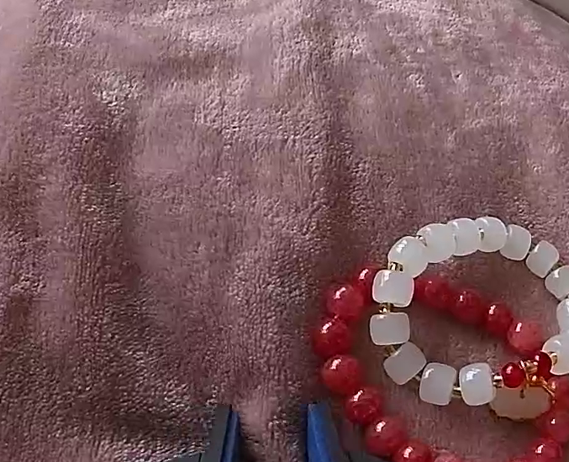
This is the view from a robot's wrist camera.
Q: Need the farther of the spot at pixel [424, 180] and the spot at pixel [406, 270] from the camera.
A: The spot at pixel [424, 180].
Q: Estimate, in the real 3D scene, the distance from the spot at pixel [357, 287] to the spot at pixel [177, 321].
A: Around 4.6 centimeters.
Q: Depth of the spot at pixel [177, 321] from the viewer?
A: Around 12.2 centimeters.
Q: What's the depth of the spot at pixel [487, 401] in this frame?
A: Around 11.3 centimeters.
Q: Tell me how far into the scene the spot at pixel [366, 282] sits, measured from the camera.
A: Around 13.2 centimeters.
